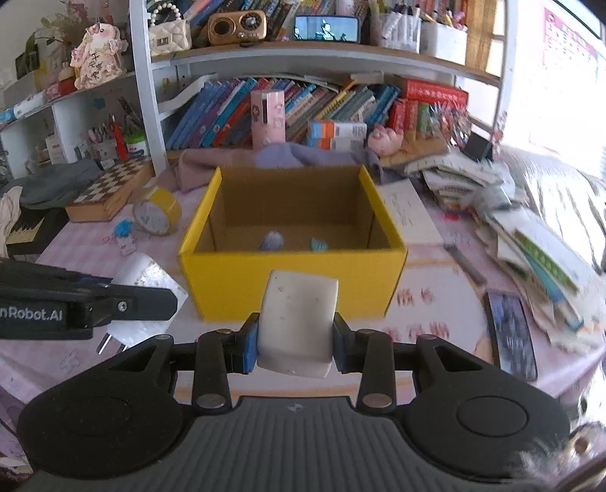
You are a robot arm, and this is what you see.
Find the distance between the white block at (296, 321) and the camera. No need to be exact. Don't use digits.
Thirteen centimetres.

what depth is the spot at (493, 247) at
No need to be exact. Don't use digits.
Forty-five centimetres.

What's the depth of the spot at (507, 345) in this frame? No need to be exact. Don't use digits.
Thirty centimetres.

